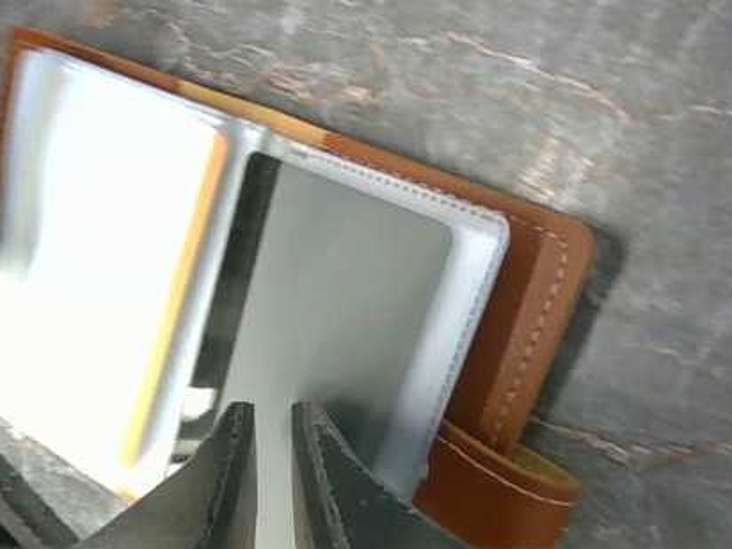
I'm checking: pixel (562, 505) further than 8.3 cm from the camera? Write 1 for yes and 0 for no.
1
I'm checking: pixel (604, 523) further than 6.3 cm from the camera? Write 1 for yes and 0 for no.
1
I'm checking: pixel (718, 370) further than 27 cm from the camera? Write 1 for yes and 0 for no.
0
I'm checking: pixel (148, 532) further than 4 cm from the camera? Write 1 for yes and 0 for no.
1
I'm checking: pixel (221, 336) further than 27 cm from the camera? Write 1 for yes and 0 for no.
0
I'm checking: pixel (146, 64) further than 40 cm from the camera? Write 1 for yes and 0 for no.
0
